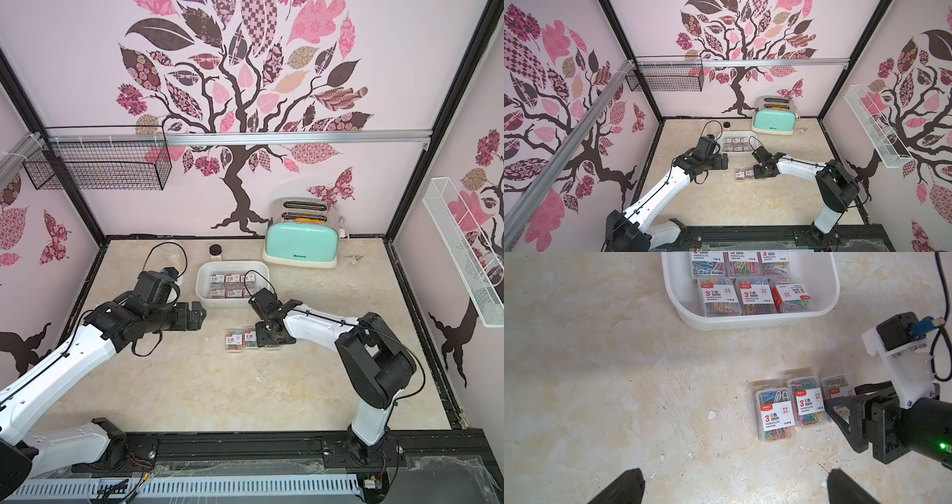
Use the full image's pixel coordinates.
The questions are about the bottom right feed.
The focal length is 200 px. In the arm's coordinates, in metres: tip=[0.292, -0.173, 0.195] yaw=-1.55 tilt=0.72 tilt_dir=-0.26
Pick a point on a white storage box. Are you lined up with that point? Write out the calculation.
White storage box: at (752, 321)
Spot straight below the gripper: (697, 440)
Offset right in the image: about 0.061 m
Offset up in the image: about 0.142 m
Image right, in the arm's axes = (cos(yaw), sin(yaw)) = (cos(-1.55), sin(-1.55)) = (0.021, -1.000)
Image up, in the arm's axes = (-sin(yaw), cos(yaw)) = (1.000, 0.021)
Move = offset right * image right + offset up * image up = 0.061 * (0.021, -1.000) + 0.142 * (1.000, 0.021) = (0.143, -0.058) m
New position = tip + move = (0.292, -0.173) + (0.143, -0.058) = (0.435, -0.231) m
Distance to move = sqrt(0.143^2 + (-0.058)^2) = 0.154 m
Lined up (within 0.02 m)? 0.154 >= 0.02, so no
